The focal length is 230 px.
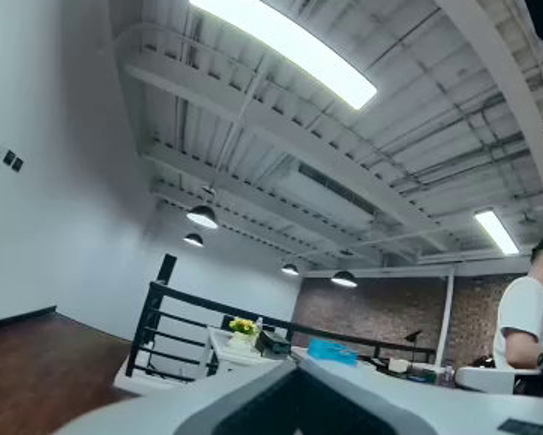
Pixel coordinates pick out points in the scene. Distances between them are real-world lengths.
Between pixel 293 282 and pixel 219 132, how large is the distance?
216.92 inches

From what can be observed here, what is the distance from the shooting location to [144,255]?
21.116ft

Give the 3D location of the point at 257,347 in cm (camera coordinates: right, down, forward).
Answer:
(-12.7, 95.8, 152.0)

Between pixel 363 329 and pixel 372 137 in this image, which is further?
pixel 363 329

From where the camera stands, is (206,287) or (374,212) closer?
(374,212)

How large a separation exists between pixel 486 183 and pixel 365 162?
240.1 centimetres

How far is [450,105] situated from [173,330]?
736.4 centimetres

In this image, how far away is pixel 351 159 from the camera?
3824 mm

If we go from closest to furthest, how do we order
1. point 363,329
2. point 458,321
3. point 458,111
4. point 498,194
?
1. point 458,111
2. point 498,194
3. point 458,321
4. point 363,329

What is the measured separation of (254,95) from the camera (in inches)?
128.02

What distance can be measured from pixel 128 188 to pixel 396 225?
632.1cm

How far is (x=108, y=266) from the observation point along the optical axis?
15.672 feet

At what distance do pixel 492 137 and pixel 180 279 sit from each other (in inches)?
311.24

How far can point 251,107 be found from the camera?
3237 millimetres

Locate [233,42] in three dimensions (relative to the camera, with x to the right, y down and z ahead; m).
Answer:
(-0.528, -2.201, 2.551)

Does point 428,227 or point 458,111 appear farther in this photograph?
point 428,227

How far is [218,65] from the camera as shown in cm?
290.8

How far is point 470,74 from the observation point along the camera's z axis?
6.043 feet

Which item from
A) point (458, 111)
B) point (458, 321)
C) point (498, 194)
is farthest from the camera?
point (458, 321)

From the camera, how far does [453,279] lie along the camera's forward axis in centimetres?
484.7

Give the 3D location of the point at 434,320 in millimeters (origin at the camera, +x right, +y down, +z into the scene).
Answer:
(4387, 2732, 4773)

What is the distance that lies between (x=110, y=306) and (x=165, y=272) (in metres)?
3.79

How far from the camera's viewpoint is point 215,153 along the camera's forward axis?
4.85 metres
